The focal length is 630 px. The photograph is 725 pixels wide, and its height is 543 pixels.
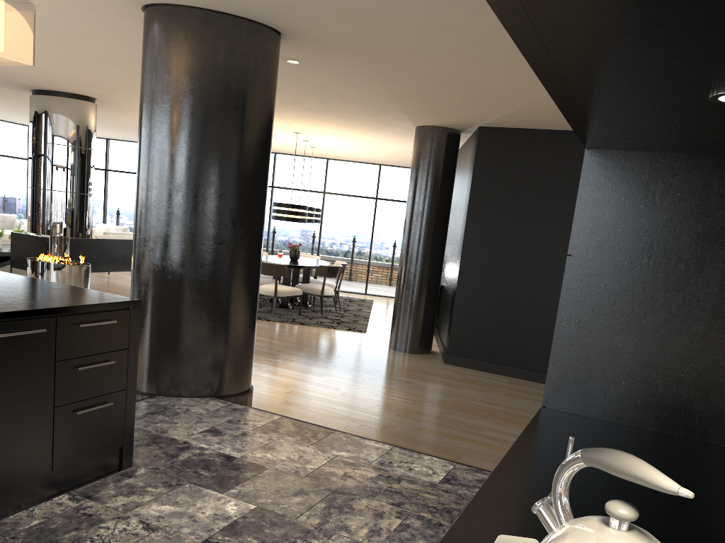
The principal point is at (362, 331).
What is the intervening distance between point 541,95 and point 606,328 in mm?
3841

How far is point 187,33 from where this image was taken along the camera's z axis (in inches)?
153

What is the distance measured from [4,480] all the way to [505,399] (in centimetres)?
461

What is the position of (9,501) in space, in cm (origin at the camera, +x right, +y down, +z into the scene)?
(-144, 69, 254)

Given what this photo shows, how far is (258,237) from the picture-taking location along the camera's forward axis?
4413 mm

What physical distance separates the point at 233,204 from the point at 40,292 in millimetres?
1605

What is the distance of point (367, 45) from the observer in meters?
4.28

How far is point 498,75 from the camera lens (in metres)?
4.67

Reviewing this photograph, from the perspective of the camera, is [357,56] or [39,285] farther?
[357,56]

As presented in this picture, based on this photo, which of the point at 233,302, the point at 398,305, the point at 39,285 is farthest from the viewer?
the point at 398,305

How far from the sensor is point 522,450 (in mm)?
1594

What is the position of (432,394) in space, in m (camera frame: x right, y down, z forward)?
(0.67, 0.61, 5.98)

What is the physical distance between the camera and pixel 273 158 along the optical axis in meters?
13.0

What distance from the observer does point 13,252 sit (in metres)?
10.0

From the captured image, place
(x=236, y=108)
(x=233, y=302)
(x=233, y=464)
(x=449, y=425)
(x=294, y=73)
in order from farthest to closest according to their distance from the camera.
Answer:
(x=294, y=73) → (x=449, y=425) → (x=233, y=302) → (x=236, y=108) → (x=233, y=464)

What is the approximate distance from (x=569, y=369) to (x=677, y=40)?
126cm

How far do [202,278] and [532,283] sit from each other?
401cm

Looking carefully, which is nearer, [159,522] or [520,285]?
[159,522]

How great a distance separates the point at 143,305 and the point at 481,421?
2.87 meters

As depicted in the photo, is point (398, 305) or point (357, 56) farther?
point (398, 305)

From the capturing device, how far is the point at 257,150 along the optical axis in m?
4.23

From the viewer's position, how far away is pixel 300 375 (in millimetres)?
6146

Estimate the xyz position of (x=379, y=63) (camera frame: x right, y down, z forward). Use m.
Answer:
(0.13, -2.03, 4.72)
